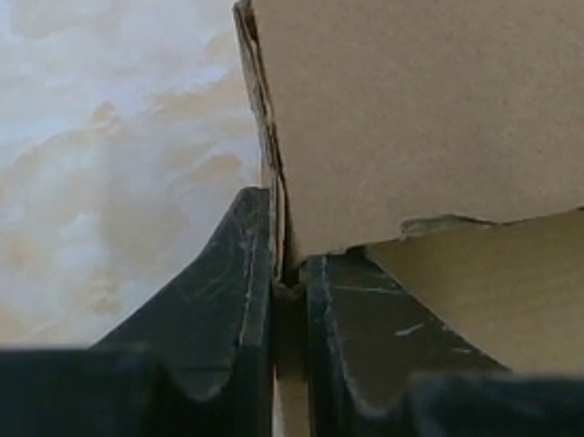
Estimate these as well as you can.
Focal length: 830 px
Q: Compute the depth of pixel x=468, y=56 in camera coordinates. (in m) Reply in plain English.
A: Somewhere near 0.127 m.
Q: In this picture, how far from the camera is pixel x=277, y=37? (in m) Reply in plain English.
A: It's 0.130 m away.
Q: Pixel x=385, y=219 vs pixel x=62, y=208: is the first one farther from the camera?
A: No.
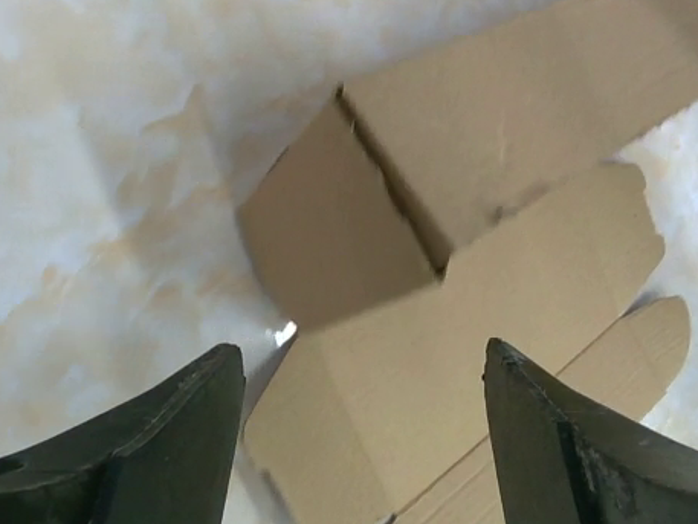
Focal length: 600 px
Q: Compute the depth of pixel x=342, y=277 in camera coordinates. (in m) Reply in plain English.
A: Somewhere near 0.177 m.
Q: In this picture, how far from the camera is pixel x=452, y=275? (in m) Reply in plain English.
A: It's 0.269 m away.
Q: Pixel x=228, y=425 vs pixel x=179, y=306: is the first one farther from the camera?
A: No.
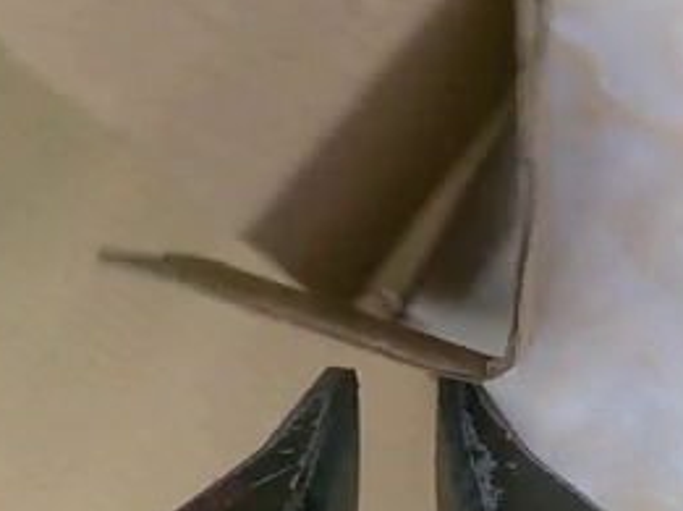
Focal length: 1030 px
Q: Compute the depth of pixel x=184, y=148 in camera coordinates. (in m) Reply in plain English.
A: Somewhere near 0.121 m.
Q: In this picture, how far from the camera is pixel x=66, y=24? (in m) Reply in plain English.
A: It's 0.124 m away.
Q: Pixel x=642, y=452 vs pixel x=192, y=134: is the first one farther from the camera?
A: Yes.
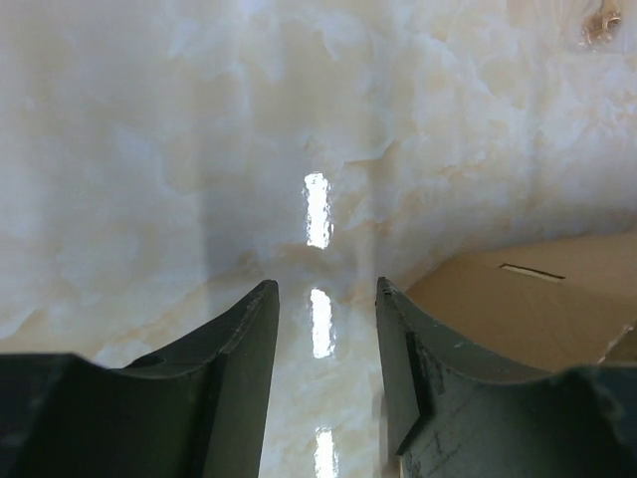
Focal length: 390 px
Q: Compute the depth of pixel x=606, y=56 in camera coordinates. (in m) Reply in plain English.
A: Somewhere near 0.216 m.
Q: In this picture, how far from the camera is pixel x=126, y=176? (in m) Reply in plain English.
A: It's 0.131 m away.
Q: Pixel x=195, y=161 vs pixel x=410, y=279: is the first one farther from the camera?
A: No.
